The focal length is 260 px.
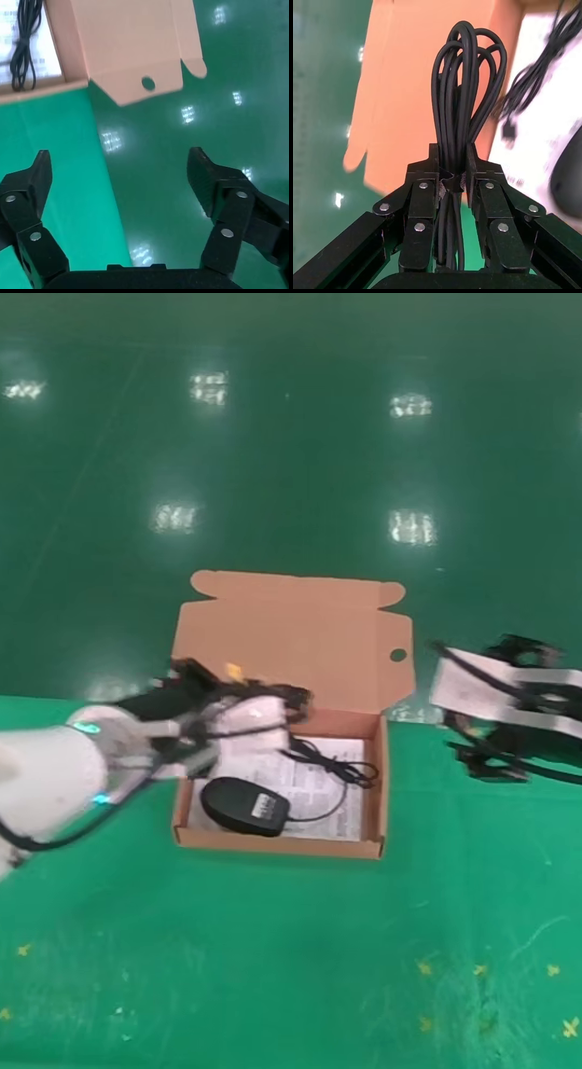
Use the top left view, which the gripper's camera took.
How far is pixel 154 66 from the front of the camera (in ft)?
1.265

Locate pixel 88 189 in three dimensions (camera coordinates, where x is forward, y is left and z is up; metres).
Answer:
(0.376, 0.083, -0.066)

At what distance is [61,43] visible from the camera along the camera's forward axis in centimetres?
33.5

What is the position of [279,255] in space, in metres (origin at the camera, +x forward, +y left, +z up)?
(0.108, -0.051, -0.043)

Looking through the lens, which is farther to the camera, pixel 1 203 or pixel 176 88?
pixel 176 88

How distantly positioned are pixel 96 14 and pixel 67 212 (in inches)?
10.43

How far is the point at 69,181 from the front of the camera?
35.4 centimetres

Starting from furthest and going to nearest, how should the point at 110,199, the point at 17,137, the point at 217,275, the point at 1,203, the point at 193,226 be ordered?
the point at 193,226 → the point at 110,199 → the point at 17,137 → the point at 1,203 → the point at 217,275

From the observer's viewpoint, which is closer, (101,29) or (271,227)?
(271,227)

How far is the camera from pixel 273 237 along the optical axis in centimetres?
10.8

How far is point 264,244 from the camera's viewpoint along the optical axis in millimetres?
111

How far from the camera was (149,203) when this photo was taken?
0.464 meters

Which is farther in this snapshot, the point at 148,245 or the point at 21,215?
the point at 148,245

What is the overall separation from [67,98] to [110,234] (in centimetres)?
21.7

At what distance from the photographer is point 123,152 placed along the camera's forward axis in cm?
42.7

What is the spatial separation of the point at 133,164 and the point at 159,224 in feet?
0.406

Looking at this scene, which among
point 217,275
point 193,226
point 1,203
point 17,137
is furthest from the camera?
point 193,226

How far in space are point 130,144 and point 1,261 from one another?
0.253m

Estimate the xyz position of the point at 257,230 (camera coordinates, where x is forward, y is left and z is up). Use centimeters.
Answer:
(11.1, -4.4, -3.4)

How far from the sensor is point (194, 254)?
548mm

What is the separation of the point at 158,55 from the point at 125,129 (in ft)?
0.405

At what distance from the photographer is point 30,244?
0.078 metres

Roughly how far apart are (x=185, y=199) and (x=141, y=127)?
18.0cm
